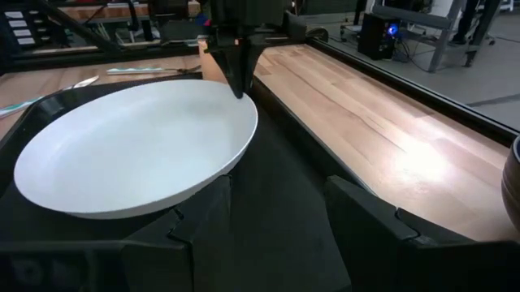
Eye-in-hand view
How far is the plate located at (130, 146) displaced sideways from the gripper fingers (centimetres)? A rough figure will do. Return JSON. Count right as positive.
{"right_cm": -17}

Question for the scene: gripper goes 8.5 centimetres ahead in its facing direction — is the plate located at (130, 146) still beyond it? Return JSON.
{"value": true}

